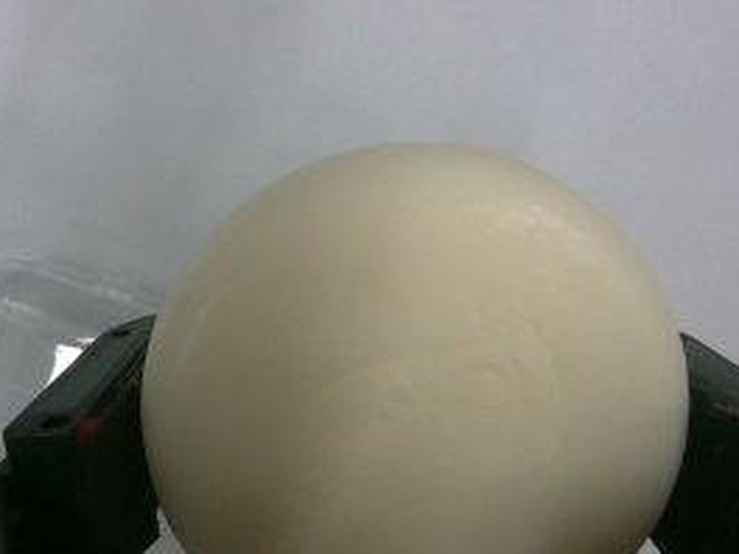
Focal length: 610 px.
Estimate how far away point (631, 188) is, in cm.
15.9
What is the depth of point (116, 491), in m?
0.075
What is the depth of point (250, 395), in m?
0.070
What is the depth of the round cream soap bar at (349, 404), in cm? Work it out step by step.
Physical span ≈ 6.6 cm
Endpoints: (144, 404), (684, 404)
Span in the image = 684 - 144 = 540 px
Distance = focal length · physical span / span in the image = 610 · 6.6 / 540 = 7.5 cm
